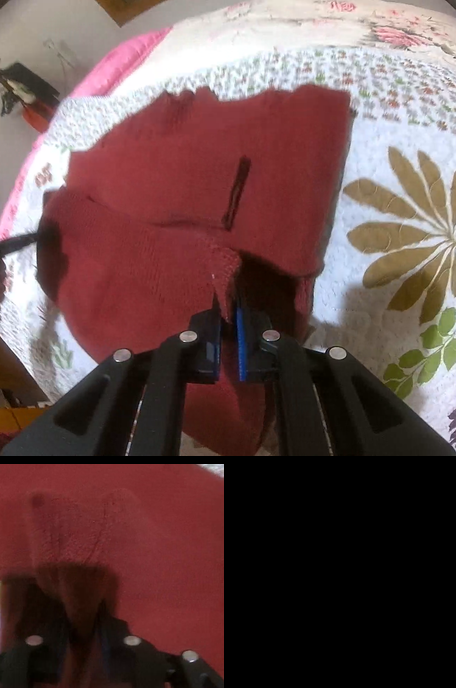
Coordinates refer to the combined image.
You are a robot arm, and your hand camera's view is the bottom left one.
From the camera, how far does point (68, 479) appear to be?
0.577 ft

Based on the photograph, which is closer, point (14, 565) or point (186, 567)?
point (14, 565)

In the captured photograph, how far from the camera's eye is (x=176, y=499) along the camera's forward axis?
0.24 metres

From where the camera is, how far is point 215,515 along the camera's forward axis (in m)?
0.27

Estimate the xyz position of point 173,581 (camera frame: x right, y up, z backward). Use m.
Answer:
(0.069, -0.007, -0.206)

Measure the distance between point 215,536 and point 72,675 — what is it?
10.43 inches

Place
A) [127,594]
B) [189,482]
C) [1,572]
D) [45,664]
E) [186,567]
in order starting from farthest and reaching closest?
[189,482]
[186,567]
[127,594]
[1,572]
[45,664]

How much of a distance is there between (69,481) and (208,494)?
0.790 ft

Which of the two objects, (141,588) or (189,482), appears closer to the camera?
(141,588)

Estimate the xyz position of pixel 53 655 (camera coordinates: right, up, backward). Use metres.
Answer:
(-0.024, -0.035, -0.075)

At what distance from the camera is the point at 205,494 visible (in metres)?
0.28

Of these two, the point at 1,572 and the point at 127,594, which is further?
the point at 127,594

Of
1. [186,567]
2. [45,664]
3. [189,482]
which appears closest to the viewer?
[45,664]

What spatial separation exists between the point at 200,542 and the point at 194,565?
0.130 feet

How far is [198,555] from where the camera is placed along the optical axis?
232mm

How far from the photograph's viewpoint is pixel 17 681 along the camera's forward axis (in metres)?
0.06

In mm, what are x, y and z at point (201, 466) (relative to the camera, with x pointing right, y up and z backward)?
(190, 209, -307)

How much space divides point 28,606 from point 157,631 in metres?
0.13

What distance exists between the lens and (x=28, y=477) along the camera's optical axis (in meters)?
0.16

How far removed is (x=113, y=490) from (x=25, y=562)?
0.13m

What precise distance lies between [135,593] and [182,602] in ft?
0.22

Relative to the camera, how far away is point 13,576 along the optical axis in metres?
0.13

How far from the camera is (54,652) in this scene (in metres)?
0.08
